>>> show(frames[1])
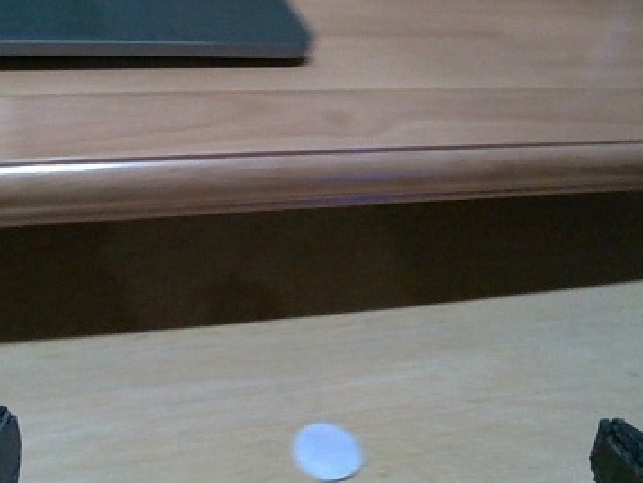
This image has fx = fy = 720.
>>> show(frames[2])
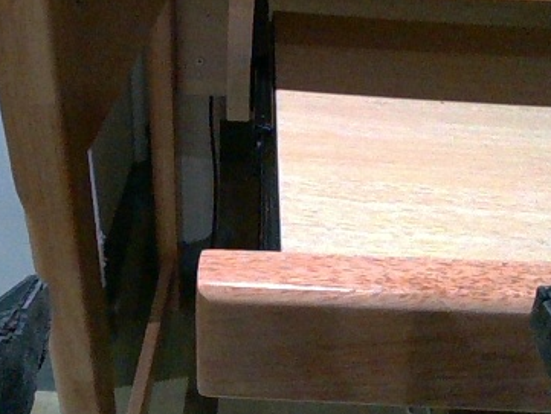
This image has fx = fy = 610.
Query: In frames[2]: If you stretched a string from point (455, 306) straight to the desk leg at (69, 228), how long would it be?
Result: 29.3 centimeters.
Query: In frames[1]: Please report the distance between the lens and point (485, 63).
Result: 35.7 centimeters.
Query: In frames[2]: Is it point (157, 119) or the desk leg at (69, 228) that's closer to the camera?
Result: The desk leg at (69, 228).
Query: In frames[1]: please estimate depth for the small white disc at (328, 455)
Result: 26.2 centimeters.
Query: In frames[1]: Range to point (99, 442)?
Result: 24.7 centimeters.
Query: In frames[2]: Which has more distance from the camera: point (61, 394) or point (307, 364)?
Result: Point (61, 394).
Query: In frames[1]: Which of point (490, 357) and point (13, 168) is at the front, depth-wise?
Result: Point (13, 168).
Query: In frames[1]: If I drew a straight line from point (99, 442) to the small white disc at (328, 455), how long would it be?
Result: 8.3 centimeters.
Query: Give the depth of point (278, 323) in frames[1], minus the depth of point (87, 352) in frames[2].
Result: -16.1 centimeters.
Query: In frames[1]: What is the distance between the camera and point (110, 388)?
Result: 26.7 centimeters.
